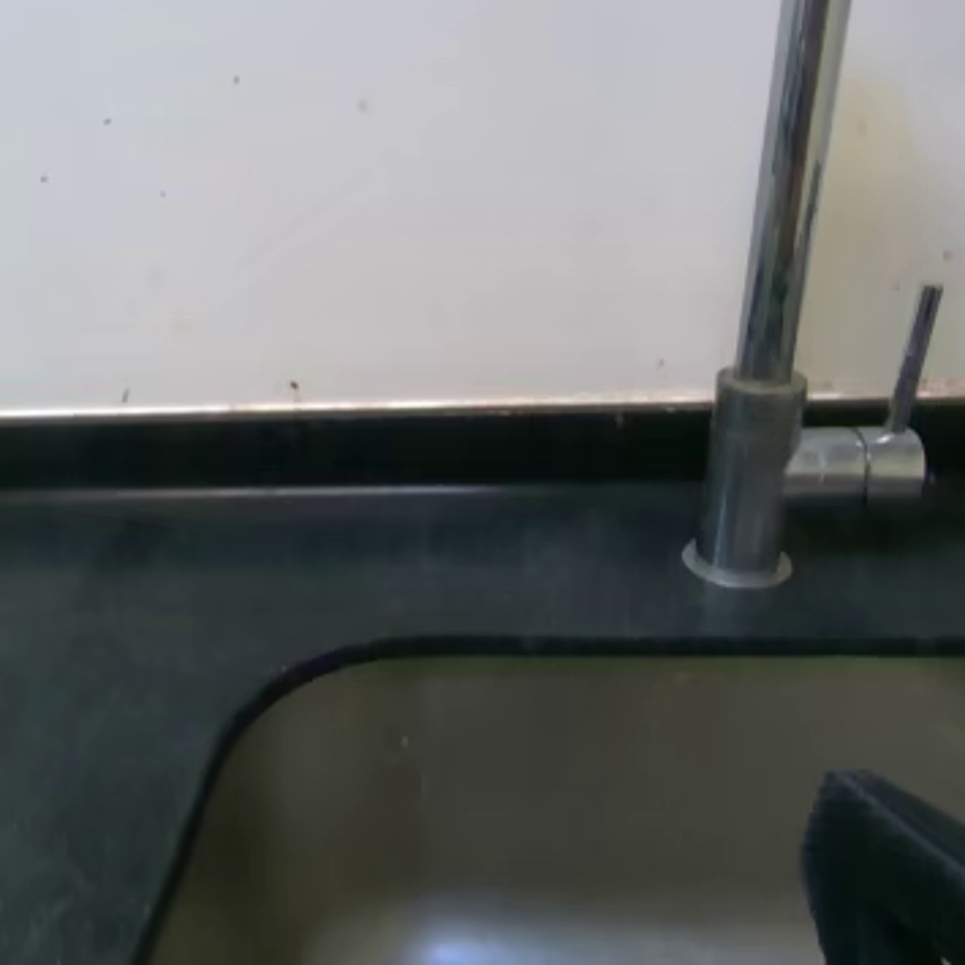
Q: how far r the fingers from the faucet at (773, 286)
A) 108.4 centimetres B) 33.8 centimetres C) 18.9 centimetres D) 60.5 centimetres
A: B
